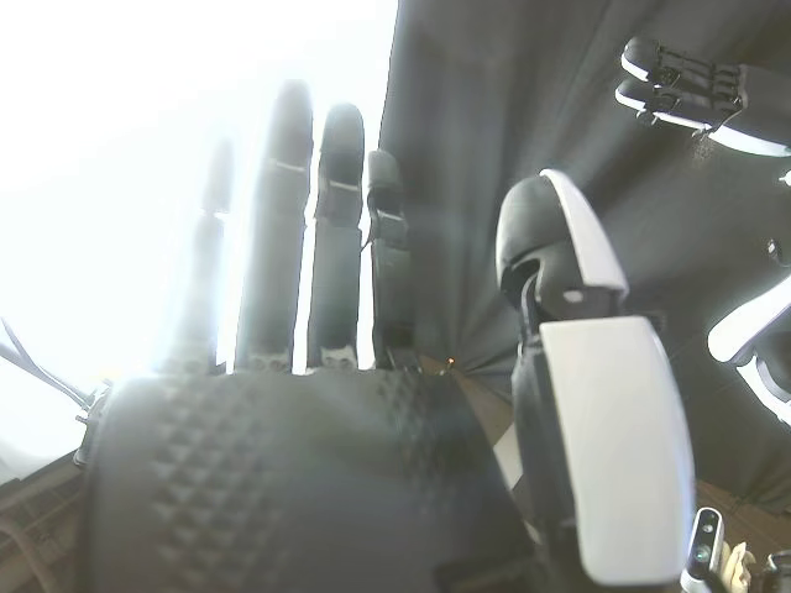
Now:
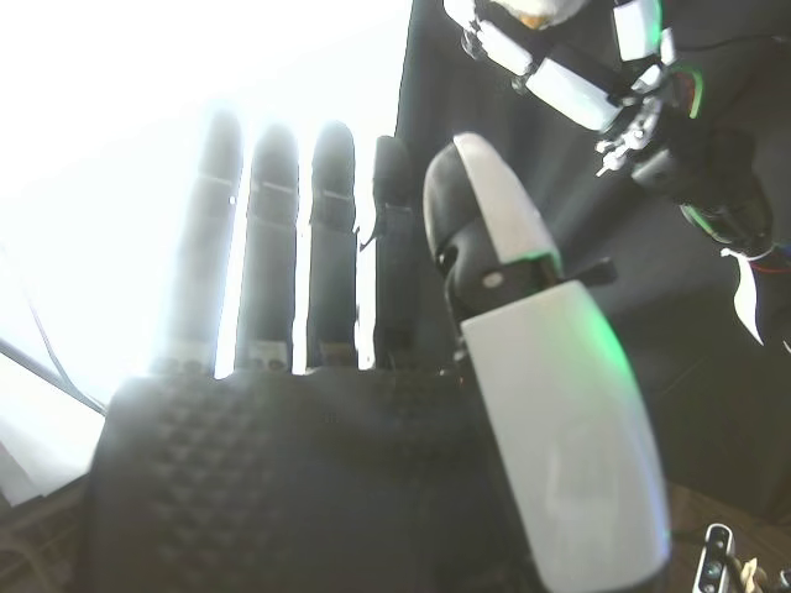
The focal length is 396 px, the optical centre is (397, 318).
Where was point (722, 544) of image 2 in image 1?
[711, 528]
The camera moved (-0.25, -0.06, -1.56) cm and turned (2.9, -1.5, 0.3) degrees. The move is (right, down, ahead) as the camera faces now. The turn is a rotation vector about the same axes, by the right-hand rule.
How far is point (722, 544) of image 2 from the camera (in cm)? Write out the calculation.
Match in image 1: (711, 528)
Lens distortion: too large to triangulate
Depth by eye: about 32.4 cm
